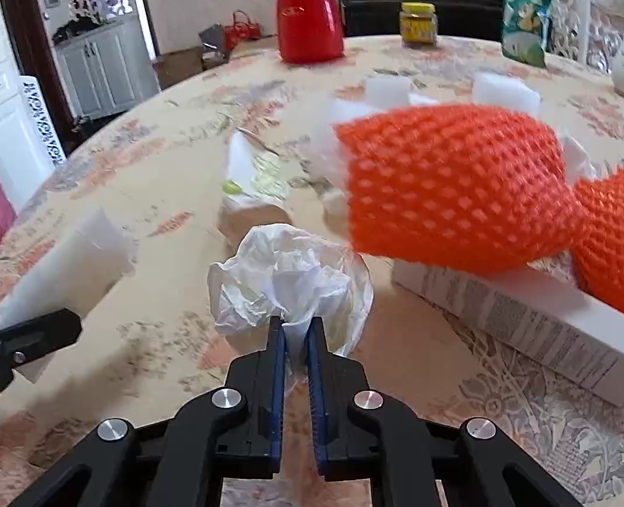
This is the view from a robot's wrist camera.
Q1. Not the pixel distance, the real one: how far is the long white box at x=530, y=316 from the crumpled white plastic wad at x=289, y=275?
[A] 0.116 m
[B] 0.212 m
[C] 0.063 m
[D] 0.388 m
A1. A

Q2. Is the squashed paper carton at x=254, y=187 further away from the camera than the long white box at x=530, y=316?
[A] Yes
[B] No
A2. A

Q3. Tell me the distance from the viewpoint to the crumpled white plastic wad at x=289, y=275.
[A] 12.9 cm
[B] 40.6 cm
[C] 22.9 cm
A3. A

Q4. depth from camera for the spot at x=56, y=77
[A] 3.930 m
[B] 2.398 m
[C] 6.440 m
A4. B

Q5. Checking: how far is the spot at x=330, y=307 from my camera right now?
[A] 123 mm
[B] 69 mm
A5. A

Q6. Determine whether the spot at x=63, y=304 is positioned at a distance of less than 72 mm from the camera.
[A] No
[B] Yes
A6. A

